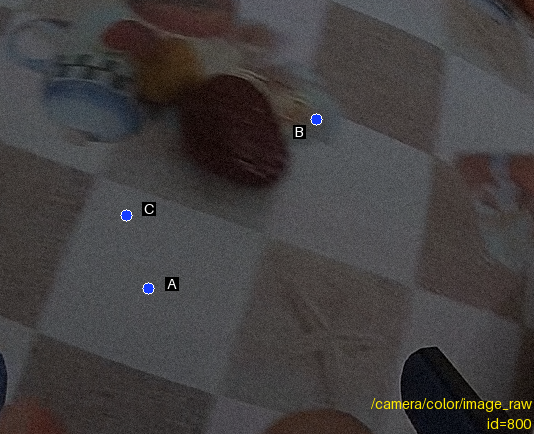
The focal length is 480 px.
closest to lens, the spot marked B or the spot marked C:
the spot marked C
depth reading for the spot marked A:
15.8 centimeters
